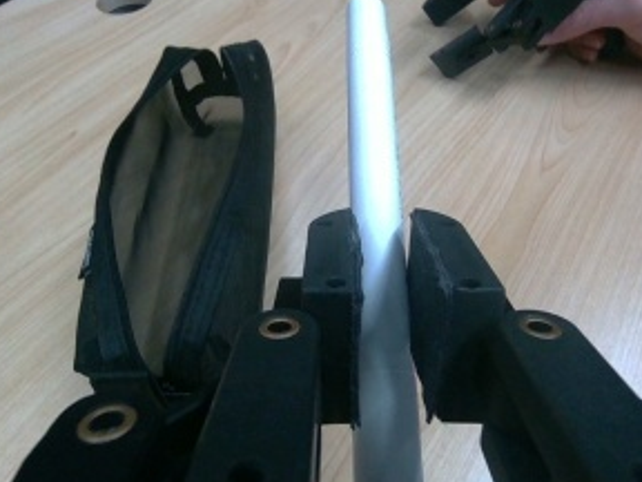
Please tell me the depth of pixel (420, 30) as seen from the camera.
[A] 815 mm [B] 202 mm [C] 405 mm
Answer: [C]
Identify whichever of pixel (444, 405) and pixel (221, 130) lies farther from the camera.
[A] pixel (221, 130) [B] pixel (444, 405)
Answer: [A]
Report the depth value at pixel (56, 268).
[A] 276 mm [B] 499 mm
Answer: [A]
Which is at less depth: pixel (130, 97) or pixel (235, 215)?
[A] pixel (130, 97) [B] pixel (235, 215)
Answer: [B]
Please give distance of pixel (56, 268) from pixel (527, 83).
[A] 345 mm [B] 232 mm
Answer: [A]
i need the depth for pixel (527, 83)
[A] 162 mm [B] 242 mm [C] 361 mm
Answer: [C]
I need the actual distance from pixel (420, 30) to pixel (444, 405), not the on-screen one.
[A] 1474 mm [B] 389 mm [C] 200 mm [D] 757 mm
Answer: [B]
